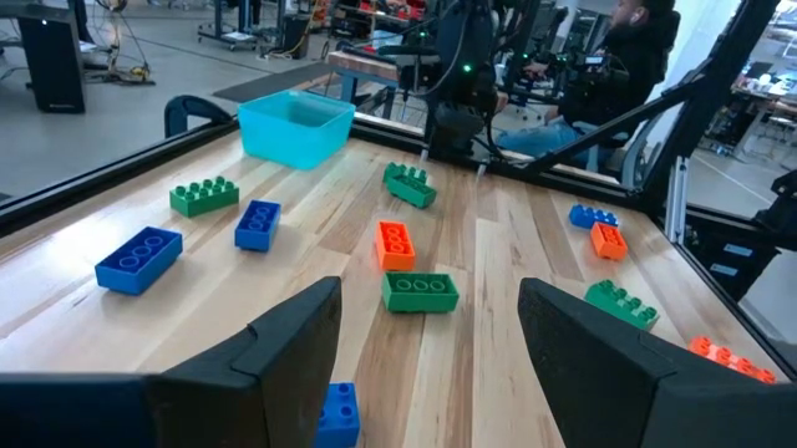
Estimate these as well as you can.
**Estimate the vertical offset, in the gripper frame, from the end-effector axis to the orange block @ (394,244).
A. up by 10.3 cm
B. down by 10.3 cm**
B. down by 10.3 cm

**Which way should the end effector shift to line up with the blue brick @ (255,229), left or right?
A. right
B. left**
B. left

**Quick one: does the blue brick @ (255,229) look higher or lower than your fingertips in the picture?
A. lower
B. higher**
B. higher

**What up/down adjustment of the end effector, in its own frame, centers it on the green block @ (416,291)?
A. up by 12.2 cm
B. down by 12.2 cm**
B. down by 12.2 cm

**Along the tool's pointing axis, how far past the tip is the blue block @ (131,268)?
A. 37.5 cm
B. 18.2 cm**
B. 18.2 cm

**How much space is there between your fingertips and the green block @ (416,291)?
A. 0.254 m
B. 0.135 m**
A. 0.254 m

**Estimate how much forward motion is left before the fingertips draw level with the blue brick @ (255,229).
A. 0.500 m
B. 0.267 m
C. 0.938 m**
B. 0.267 m

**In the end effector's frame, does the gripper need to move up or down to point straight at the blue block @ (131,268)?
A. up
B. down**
B. down

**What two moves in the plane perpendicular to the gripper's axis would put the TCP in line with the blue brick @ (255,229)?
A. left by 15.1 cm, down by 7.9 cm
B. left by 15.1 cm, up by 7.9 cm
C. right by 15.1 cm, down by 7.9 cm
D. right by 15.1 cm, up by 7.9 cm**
A. left by 15.1 cm, down by 7.9 cm

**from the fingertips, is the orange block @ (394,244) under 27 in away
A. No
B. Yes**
B. Yes

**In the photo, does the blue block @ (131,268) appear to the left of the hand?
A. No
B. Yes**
B. Yes

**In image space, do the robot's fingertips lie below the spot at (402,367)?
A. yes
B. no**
B. no

